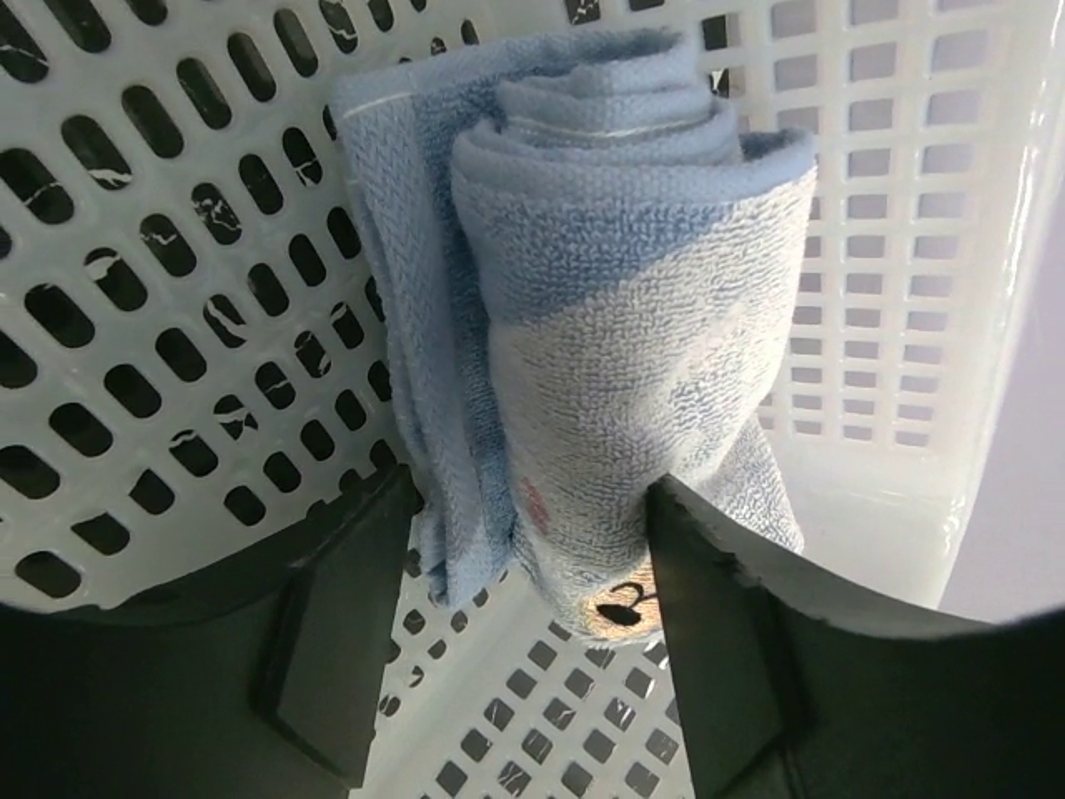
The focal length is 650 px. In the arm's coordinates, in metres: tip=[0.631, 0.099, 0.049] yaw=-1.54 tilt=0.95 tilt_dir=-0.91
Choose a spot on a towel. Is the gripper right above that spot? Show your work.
Towel: at (583, 240)
Where the gripper would land: (526, 489)
Offset right in the image: about -0.013 m (measured parallel to the ground, though from here the point appears right of the landing spot)
Offset up in the image: about 0.059 m
Image right, in the arm's axes = (cos(yaw), sin(yaw)) = (cos(-1.54), sin(-1.54)) = (0.031, -1.000)
Image up, in the arm's axes = (-sin(yaw), cos(yaw)) = (1.000, 0.031)
Move = offset right * image right + offset up * image up = -0.013 * (0.031, -1.000) + 0.059 * (1.000, 0.031) = (0.059, 0.015) m
New position = tip + move = (0.631, 0.099) + (0.059, 0.015) = (0.690, 0.114) m
Length of the move = sqrt(0.059^2 + 0.015^2) = 0.061 m
Lined up (within 0.02 m)? 0.061 >= 0.02, so no
